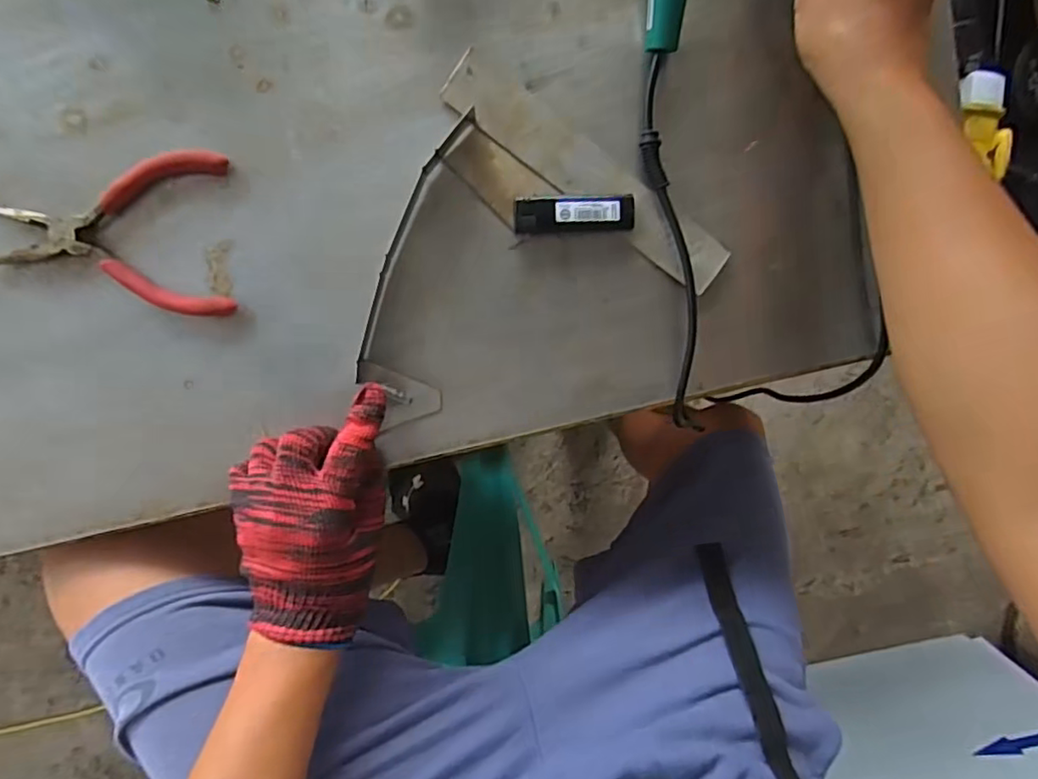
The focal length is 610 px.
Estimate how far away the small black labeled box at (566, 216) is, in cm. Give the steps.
Edge pixels: (513, 217), (634, 211)
Actual size ≈ 8.0 cm
Size in pixels = √((634 - 513)² + (217 - 211)²) = 121 px
Depth = focal length · actual size / size in pixels = 610 · 8.0 / 121 = 40.3 cm
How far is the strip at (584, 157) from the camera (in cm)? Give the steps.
Edge pixels: (452, 70), (718, 273)
Actual size ≈ 22.0 cm
Size in pixels = √((718 - 452)² + (273 - 70)²) = 335 px
Depth = focal length · actual size / size in pixels = 610 · 22.0 / 335 = 40.1 cm
